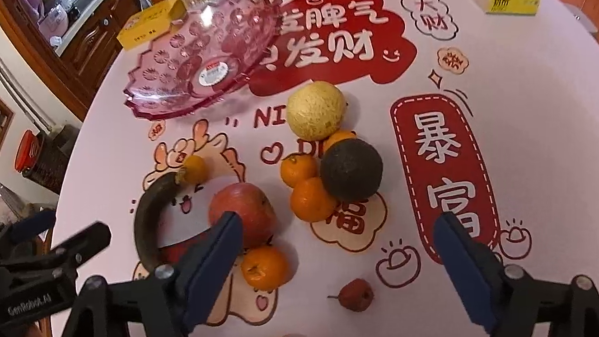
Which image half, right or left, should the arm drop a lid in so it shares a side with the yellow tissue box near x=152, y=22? Left
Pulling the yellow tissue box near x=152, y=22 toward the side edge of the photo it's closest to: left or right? Left
